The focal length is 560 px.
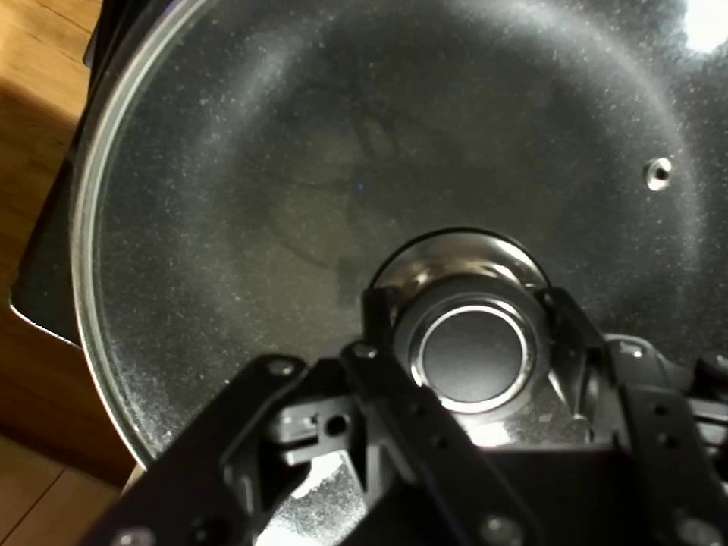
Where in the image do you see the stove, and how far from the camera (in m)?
[50, 274], 0.268 m

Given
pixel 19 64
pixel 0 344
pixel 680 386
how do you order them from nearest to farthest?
pixel 680 386 → pixel 19 64 → pixel 0 344

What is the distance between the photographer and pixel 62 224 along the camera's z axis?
0.859 feet

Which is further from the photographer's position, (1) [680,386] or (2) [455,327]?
(2) [455,327]

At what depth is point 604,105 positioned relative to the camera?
224 millimetres

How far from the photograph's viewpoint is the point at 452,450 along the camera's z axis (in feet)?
0.283

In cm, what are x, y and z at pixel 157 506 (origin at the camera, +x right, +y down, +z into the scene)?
(-3.0, 3.4, 8.1)

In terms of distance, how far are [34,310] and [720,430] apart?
282 mm

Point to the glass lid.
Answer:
[440,174]

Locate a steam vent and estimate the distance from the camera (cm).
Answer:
(659, 174), 23.0 cm

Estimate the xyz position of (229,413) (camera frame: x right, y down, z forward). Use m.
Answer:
(-0.025, 0.026, 0.103)

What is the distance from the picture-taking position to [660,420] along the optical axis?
9.4 centimetres

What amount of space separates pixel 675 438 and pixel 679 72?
16.7 centimetres

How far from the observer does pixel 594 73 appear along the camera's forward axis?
0.218 metres

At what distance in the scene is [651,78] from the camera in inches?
8.34

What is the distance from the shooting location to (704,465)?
82mm

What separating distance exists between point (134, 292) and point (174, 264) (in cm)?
2.0

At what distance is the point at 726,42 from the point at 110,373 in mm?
258

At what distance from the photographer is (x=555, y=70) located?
0.220 m

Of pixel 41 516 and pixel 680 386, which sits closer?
pixel 680 386
